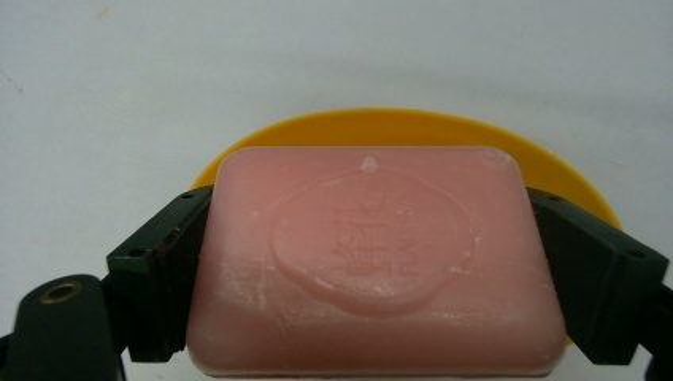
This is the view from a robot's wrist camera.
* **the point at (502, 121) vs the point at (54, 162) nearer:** The point at (502, 121)
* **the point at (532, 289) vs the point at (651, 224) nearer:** The point at (532, 289)
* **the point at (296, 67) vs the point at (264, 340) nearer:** The point at (264, 340)
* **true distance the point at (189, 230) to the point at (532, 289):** 2.8 in
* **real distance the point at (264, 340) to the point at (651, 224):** 6.4 in
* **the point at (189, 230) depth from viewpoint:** 2.9 in
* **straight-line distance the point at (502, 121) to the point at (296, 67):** 4.3 in
